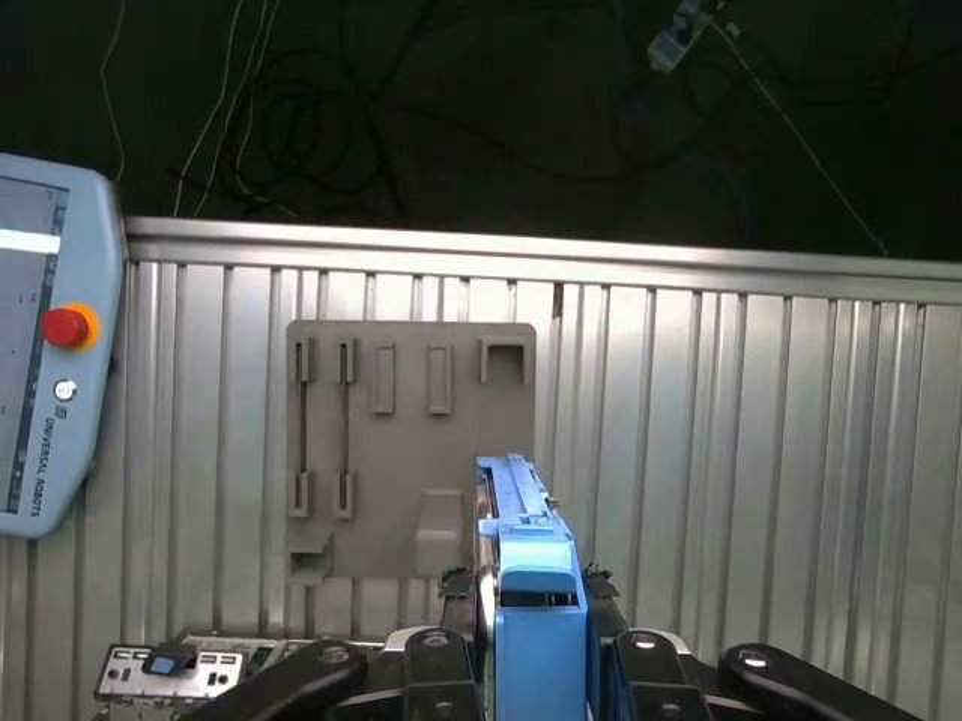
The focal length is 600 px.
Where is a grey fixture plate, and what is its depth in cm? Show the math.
Location: (408, 436)
Edges: (401, 585), (407, 322)
Span in the image = √((407 - 401)² + (585 - 322)²) = 263 px
Actual span ≈ 22.6 cm
Depth = focal length × actual span / span in the image = 600 × 22.6 / 263 = 51.6 cm
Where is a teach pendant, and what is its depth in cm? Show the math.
Location: (47, 389)
Edges: (62, 164), (62, 517)
Span in the image = 517 - 164 = 353 px
Actual span ≈ 27.9 cm
Depth = focal length × actual span / span in the image = 600 × 27.9 / 353 = 47.4 cm
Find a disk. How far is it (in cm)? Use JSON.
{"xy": [531, 579], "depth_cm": 13.6}
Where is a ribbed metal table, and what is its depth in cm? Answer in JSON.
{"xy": [752, 449], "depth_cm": 51.3}
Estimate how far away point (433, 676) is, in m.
0.099
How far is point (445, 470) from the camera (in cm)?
50.0
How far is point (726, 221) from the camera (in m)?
1.315
